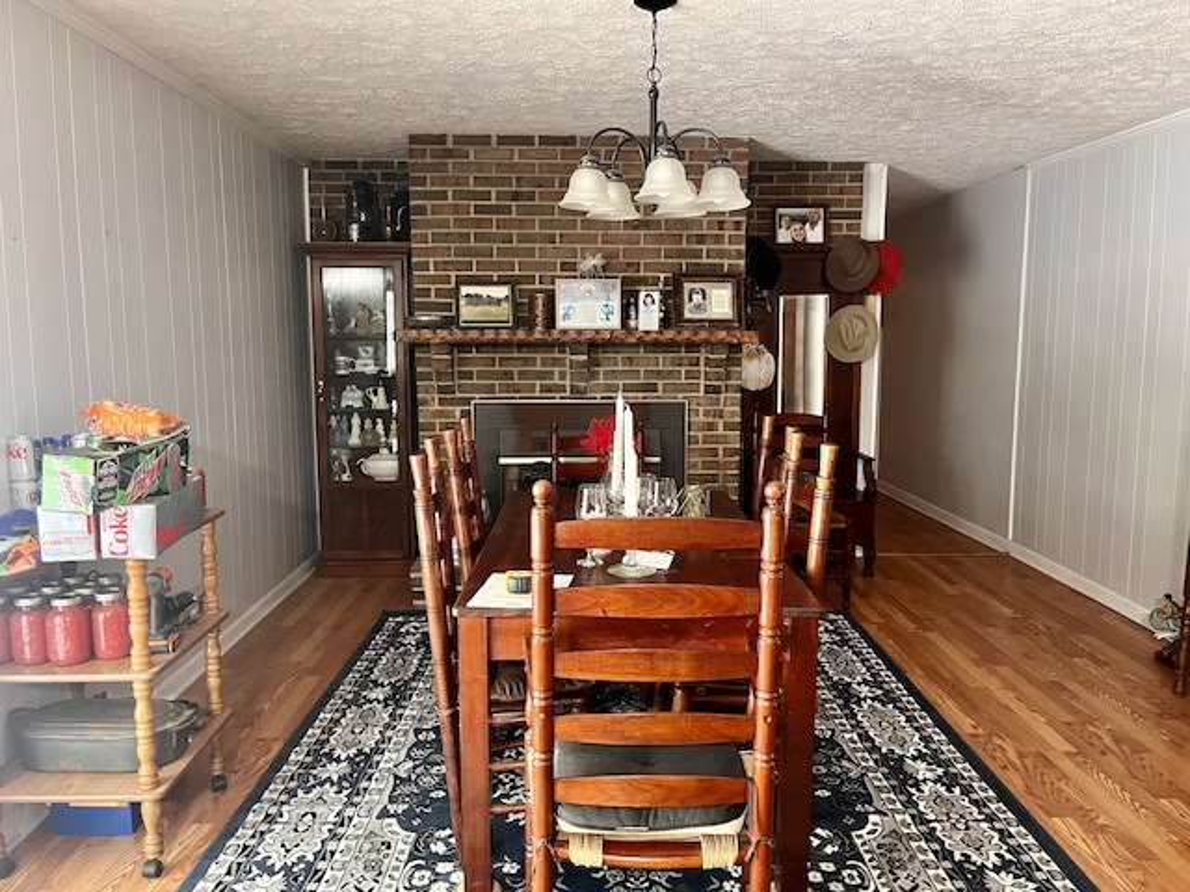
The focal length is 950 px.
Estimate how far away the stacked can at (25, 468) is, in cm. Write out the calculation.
Opposite edges: (22, 434), (24, 509)
Physical size ~ 19.9 cm
Size in the image = sqrt((24 - 22)**2 + (509 - 434)**2) = 75 px
Depth = focal length * physical size / size in the image = 950 * 19.9 / 75 = 252.1 cm
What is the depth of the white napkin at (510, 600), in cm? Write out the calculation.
Opposite edges: (466, 604), (573, 575)
Physical size ~ 25.8 cm
Size in the image = sqrt((573 - 466)**2 + (604 - 575)**2) = 111 px
Depth = focal length * physical size / size in the image = 950 * 25.8 / 111 = 220.8 cm
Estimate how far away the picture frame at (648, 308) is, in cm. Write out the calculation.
Opposite edges: (650, 289), (649, 331)
Physical size ~ 21.6 cm
Size in the image = sqrt((650 - 649)**2 + (331 - 289)**2) = 42 px
Depth = focal length * physical size / size in the image = 950 * 21.6 / 42 = 488.6 cm
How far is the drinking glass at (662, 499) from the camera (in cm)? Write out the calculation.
Opposite edges: (663, 477), (663, 516)
Physical size ~ 11.0 cm
Size in the image = 516 - 477 = 39 px
Depth = focal length * physical size / size in the image = 950 * 11.0 / 39 = 267.9 cm
